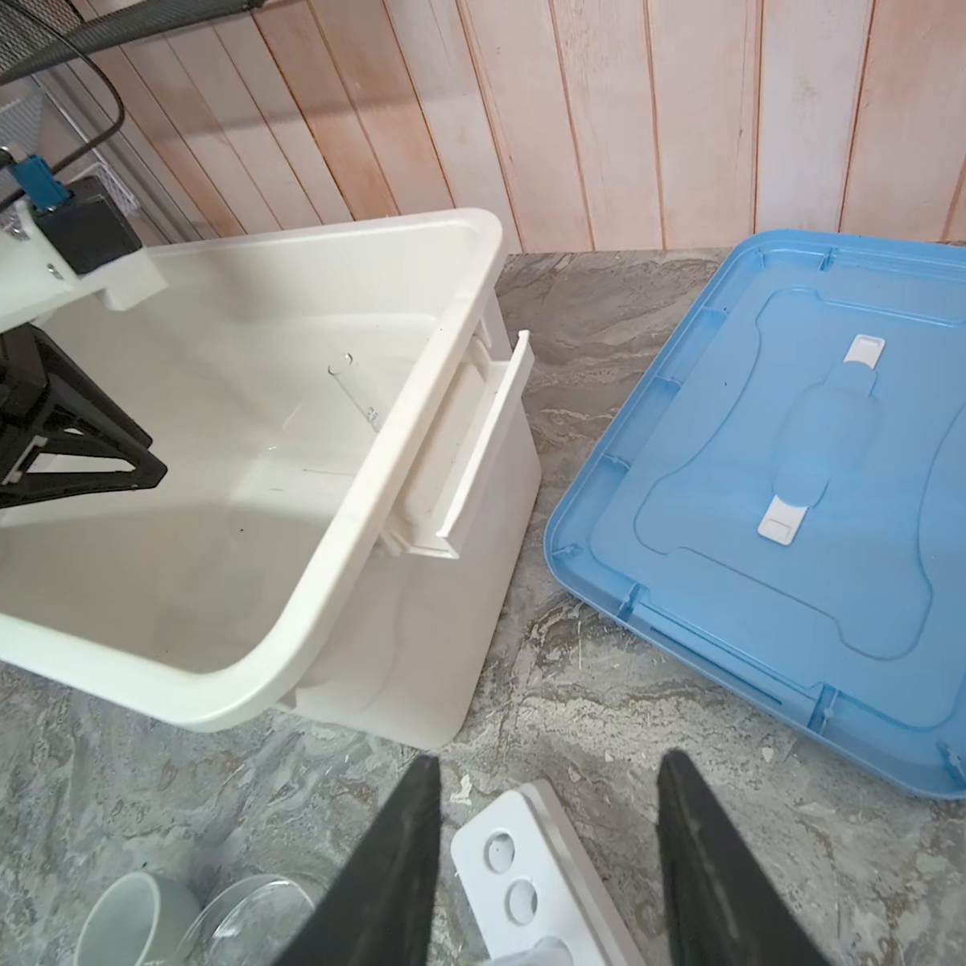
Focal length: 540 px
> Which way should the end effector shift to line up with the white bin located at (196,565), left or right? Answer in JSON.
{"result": "left"}
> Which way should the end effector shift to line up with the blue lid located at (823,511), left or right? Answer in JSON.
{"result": "right"}
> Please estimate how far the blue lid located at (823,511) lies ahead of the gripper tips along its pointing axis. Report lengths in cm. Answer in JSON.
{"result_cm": 20.3}
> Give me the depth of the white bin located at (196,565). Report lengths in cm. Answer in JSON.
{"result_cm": 43.2}
